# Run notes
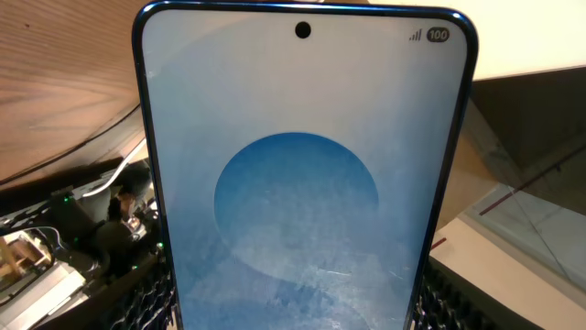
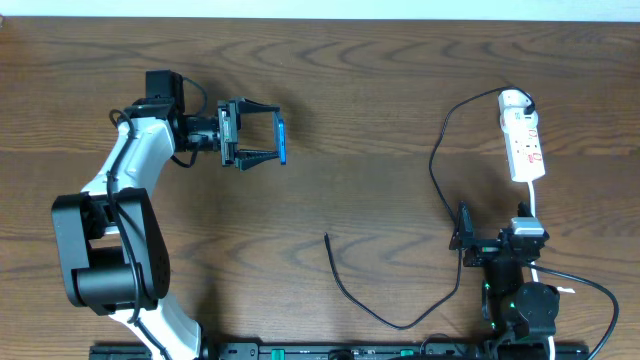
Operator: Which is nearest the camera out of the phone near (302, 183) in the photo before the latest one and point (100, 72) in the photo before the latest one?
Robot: The phone near (302, 183) in the photo before the latest one
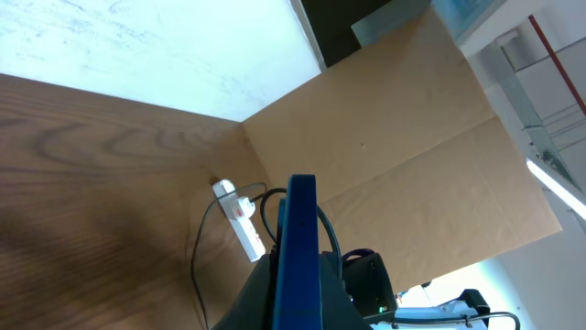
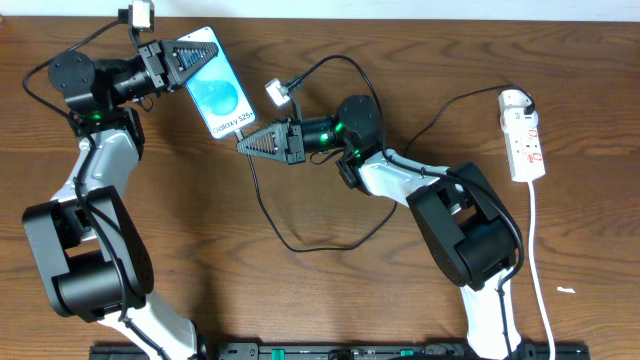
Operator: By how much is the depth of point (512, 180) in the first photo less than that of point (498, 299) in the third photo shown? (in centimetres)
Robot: 196.8 cm
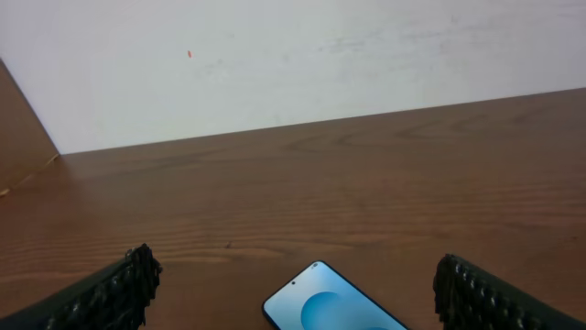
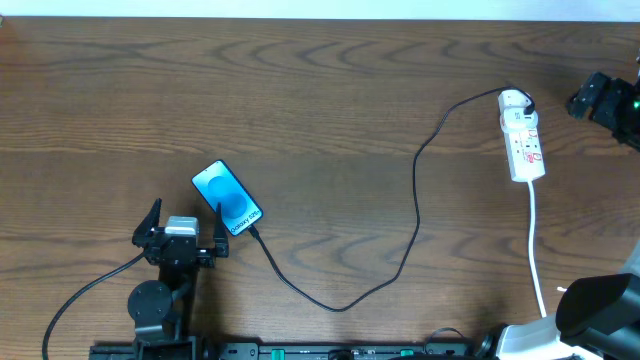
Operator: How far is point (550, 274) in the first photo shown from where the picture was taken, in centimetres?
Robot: 240.6 cm
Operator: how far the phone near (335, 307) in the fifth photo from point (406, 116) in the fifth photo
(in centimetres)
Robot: 43.2 cm
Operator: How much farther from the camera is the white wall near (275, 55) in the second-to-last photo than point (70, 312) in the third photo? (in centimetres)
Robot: 24.4 cm
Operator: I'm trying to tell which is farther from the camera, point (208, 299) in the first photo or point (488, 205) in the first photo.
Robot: Point (488, 205) in the first photo
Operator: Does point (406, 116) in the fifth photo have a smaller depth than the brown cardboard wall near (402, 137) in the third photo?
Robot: Yes
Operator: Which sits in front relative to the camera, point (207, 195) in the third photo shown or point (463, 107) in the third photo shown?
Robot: Point (207, 195) in the third photo shown
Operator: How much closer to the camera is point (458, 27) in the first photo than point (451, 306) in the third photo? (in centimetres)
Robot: 31.9 cm
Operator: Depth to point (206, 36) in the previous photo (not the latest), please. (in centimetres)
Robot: 53.8 cm
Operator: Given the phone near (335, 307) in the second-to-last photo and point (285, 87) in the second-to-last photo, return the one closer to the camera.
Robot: The phone near (335, 307) in the second-to-last photo
